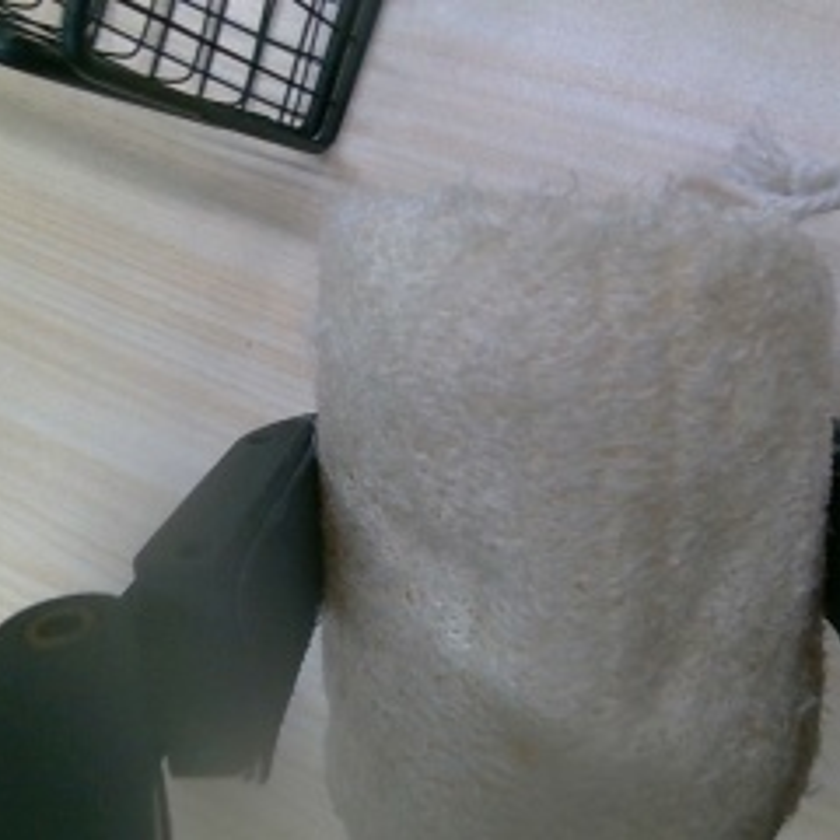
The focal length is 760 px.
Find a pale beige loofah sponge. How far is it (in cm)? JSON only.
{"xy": [568, 316], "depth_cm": 7.2}
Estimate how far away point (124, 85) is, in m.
0.098
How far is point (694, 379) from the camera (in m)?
0.074
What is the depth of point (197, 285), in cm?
17.3
